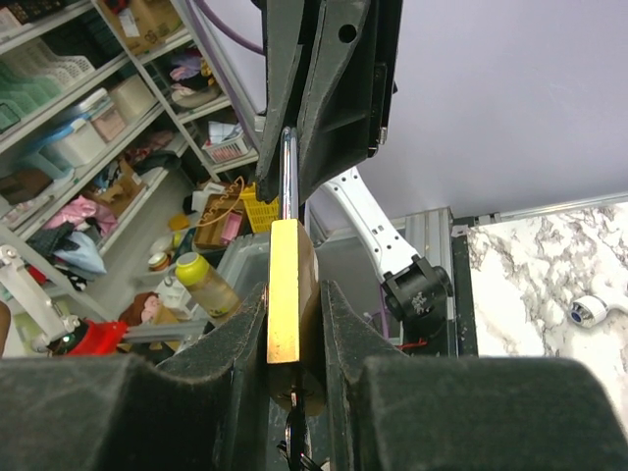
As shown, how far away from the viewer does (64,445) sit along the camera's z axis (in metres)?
0.03

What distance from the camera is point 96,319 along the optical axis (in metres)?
1.92

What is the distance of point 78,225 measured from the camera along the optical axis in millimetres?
1809

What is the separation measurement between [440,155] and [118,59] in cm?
222.4

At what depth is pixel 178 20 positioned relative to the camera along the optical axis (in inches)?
81.40

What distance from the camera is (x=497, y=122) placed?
66.5 cm

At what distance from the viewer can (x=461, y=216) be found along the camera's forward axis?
823mm

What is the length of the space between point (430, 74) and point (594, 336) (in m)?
0.46

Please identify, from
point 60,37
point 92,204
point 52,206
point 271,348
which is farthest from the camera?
point 60,37

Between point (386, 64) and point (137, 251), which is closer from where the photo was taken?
point (386, 64)

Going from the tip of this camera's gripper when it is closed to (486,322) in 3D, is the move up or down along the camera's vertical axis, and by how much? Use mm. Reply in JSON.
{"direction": "down", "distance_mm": 112}

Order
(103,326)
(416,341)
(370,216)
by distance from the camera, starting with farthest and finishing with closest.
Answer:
1. (103,326)
2. (416,341)
3. (370,216)

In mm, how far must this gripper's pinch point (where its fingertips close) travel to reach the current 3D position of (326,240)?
762

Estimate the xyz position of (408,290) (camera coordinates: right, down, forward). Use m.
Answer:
(0.125, 0.073, 0.525)

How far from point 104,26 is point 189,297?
1677mm

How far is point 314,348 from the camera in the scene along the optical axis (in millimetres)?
105

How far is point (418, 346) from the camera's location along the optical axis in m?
0.60

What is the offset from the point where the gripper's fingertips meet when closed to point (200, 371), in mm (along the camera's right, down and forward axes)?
(-15, 5, -78)

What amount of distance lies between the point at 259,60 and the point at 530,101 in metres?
0.46

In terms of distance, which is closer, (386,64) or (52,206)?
(386,64)

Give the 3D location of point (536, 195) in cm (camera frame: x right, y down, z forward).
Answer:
(43.1, -8.2, 74.9)

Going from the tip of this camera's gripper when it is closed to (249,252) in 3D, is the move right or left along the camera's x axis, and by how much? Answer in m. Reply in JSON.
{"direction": "left", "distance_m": 0.169}

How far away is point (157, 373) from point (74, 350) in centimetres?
99.7

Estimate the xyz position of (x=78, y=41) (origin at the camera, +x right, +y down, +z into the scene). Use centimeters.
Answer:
(-139.8, -114.7, 222.8)

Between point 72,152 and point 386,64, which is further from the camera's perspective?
point 72,152

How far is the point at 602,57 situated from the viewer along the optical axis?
1.848ft

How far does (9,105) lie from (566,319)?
2.22 m
